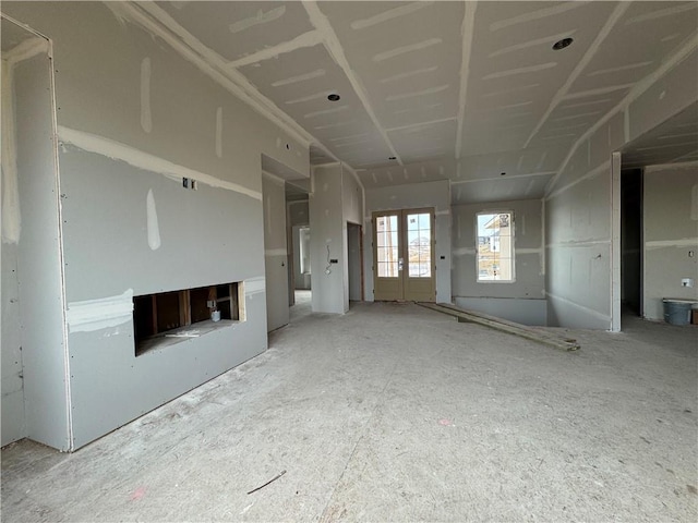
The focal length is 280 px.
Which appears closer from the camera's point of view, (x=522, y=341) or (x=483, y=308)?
(x=522, y=341)

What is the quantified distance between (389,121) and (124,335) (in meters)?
4.03

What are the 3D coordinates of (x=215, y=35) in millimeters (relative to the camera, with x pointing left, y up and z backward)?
(1151, 1950, -2385)

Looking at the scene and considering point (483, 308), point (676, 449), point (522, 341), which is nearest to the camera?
point (676, 449)

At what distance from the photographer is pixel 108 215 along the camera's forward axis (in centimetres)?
195

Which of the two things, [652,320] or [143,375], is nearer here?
[143,375]

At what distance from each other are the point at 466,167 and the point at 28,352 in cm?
705

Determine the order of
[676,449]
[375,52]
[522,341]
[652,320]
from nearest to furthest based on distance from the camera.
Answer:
1. [676,449]
2. [375,52]
3. [522,341]
4. [652,320]

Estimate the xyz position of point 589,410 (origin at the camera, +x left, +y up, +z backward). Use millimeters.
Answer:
(-1840, -1139, -2117)

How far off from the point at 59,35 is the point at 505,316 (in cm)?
943

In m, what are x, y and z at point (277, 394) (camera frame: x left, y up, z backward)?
(0.63, -1.18, -2.44)

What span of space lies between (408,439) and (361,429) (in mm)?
323

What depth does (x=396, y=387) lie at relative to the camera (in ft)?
8.36

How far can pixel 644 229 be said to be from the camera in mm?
4875

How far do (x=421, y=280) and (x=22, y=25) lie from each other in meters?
6.86

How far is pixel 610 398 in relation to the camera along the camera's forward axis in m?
2.28

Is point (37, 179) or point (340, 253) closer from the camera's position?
point (37, 179)

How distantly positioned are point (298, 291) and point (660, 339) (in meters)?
9.16

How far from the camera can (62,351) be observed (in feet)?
5.71

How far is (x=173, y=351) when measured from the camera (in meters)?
2.41

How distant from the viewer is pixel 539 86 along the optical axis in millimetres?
3291

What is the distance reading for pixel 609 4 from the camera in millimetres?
2160

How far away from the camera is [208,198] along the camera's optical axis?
274 centimetres
